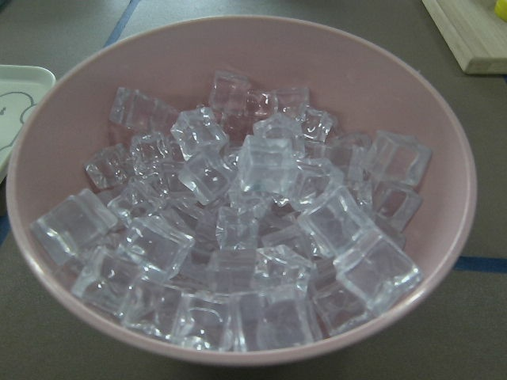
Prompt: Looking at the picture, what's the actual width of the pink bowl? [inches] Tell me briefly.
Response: Around 7.3 in across.

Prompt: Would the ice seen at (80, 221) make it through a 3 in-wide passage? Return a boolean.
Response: true

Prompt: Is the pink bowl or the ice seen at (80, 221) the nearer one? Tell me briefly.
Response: The ice is the nearer one.

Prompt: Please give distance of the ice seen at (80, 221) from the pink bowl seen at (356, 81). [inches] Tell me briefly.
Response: It's about 6.4 in.

